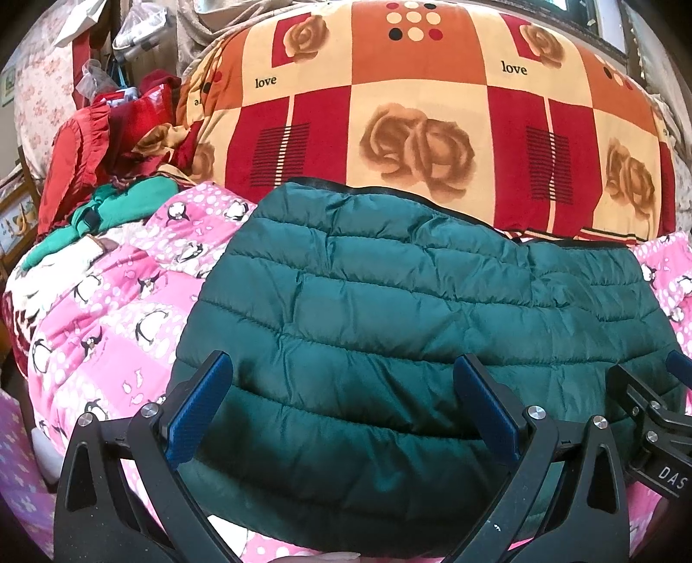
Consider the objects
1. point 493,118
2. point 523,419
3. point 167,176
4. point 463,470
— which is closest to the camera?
point 523,419

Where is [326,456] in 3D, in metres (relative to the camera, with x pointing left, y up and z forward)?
(0.007, -0.076, 0.101)

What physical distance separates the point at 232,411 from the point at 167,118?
722 mm

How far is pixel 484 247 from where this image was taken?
17.6cm

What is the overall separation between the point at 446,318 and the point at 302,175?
41.9cm

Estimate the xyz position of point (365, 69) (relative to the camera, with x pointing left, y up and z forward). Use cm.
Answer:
(-4.3, 41.2, 39.2)

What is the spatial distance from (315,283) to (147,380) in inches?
8.04

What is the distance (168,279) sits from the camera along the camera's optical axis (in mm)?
330

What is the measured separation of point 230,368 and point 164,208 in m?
0.424

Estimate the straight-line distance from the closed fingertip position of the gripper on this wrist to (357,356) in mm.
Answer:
8

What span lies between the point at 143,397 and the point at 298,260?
20.3 cm

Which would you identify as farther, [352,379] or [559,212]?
[559,212]

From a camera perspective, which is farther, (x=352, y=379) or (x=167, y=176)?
(x=167, y=176)

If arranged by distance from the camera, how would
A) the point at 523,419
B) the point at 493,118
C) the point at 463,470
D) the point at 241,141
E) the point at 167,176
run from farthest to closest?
the point at 241,141 > the point at 167,176 > the point at 493,118 > the point at 463,470 > the point at 523,419

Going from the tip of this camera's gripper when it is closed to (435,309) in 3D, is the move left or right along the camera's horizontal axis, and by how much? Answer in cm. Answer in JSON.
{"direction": "right", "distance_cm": 5.2}

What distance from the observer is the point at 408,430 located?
0.105 metres

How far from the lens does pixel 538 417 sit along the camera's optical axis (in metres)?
0.062

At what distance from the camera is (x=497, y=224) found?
1.288 ft

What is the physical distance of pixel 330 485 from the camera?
9.2 centimetres

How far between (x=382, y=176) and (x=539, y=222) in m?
0.294

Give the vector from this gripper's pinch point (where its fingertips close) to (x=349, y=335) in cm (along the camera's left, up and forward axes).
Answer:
(-0.4, 0.8, 1.0)

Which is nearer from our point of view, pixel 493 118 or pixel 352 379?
pixel 352 379

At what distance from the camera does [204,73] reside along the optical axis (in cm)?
45.6

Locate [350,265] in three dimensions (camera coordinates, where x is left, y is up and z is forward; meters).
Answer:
(-0.005, 0.012, 0.169)

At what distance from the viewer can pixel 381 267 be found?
0.543ft

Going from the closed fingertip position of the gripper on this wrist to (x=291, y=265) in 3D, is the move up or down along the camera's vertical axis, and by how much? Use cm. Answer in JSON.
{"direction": "up", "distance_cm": 4.7}

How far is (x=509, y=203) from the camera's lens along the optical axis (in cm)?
37.9
